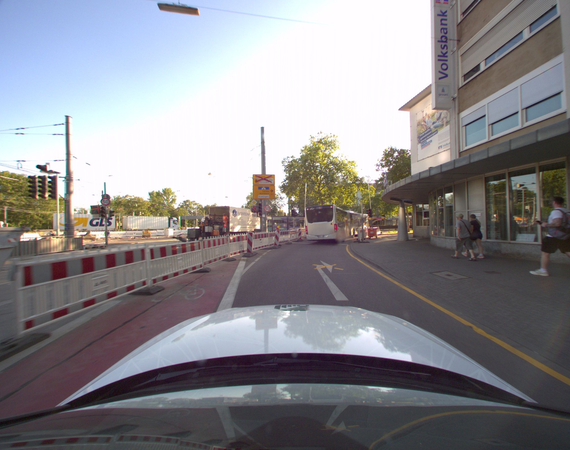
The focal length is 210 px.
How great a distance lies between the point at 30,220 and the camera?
54343mm

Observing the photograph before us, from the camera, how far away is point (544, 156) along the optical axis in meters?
6.05

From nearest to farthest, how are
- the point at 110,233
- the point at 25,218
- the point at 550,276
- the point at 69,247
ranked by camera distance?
the point at 550,276
the point at 69,247
the point at 110,233
the point at 25,218

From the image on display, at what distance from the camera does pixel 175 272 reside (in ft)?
18.9

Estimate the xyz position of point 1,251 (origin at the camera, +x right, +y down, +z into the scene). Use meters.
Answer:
(-9.91, 0.95, 7.35)

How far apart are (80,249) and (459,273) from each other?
62.8 feet

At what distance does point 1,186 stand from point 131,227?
167ft

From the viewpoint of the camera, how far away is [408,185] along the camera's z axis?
33.9 feet

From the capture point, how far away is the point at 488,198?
8.15 metres

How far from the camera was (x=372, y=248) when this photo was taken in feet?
41.0

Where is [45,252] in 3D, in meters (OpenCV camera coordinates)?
(-12.67, 1.49, 11.11)

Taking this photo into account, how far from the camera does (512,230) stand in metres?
7.57

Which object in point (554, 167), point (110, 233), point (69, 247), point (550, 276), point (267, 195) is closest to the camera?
point (550, 276)

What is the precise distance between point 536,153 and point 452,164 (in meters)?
1.87

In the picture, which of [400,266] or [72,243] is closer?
[400,266]

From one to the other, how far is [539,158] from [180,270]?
1084 cm

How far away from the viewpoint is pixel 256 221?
2589 centimetres

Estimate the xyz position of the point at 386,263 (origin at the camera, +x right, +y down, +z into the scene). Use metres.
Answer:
(3.54, 1.44, 7.76)

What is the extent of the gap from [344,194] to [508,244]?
24.9 metres

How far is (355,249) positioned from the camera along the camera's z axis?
12.2 m

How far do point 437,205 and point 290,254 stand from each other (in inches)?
312

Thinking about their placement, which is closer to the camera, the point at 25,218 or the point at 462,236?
the point at 462,236
